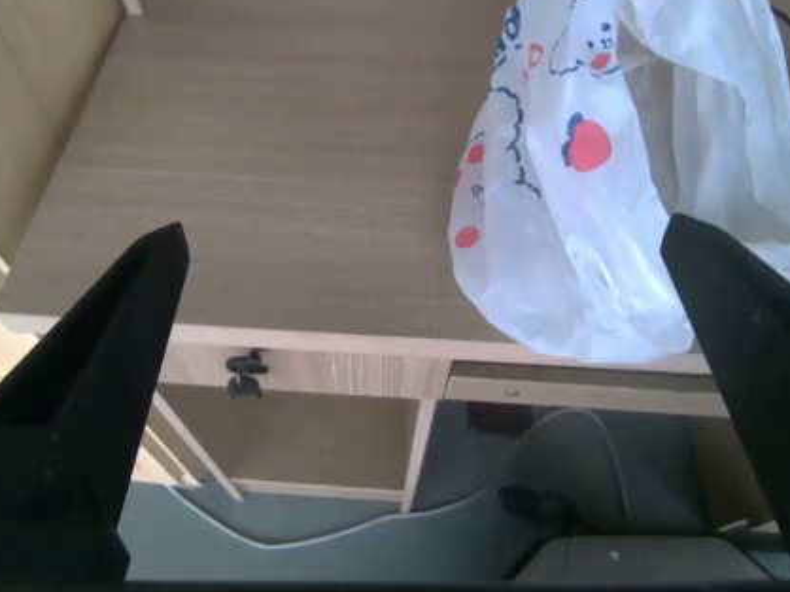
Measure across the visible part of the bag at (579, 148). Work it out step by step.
Real size ≈ 24.5 cm
Opposite edges: (454, 189), (788, 81)
Size in the image = √((788 - 454)² + (189 - 81)²) = 351 px
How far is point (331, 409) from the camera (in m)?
1.004
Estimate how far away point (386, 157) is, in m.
0.501
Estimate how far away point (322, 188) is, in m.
0.484
